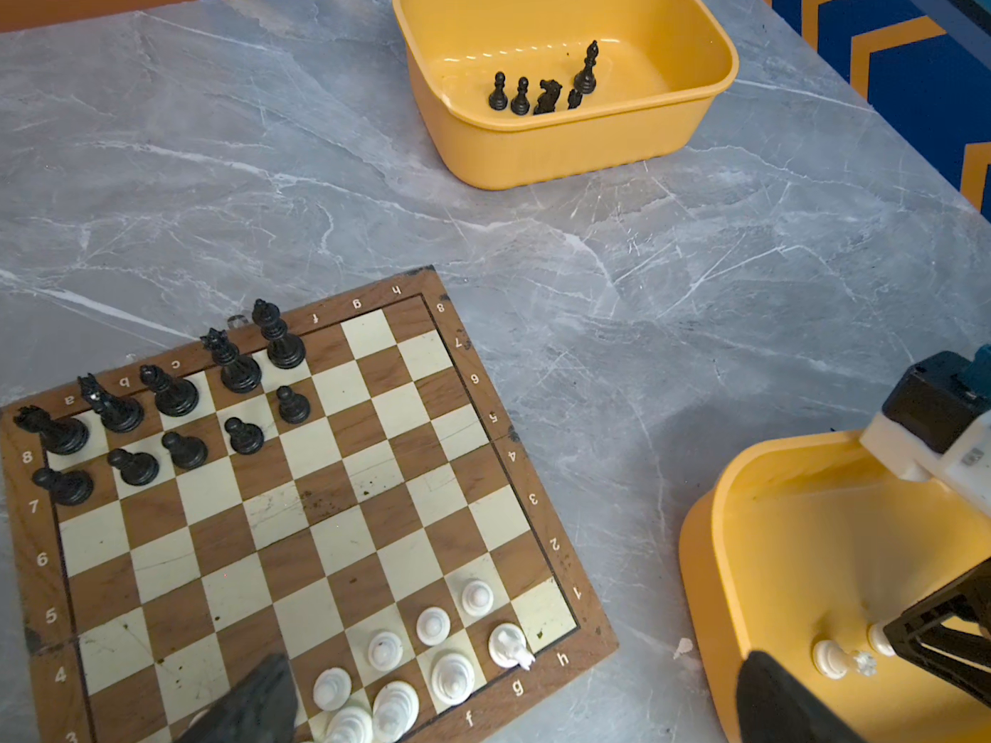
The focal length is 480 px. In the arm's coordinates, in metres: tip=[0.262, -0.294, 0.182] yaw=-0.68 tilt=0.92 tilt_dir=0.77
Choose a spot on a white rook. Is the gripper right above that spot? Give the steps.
White rook: pixel (831, 659)
Going straight down, the gripper lands at: (465, 664)
Gap right in the picture ≈ 0.198 m
Gap up in the picture ≈ 0.000 m
Picture right, in the arm's axes = (cos(yaw), sin(yaw)) = (cos(-0.68), sin(-0.68)) = (0.778, -0.629)
Picture up, in the arm's axes = (-sin(yaw), cos(yaw)) = (0.629, 0.778)
Move = gap right · picture right + gap up · picture up = 0.198 · (0.778, -0.629) + 0.000 · (0.629, 0.778) = (0.154, -0.125) m
Target = tip + move = (0.262, -0.294) + (0.154, -0.125) = (0.416, -0.419) m
Distance to move = √(0.154² + (-0.125)²) = 0.198 m
Lined up (within 0.02 m)? 0.198 ≥ 0.02, so no
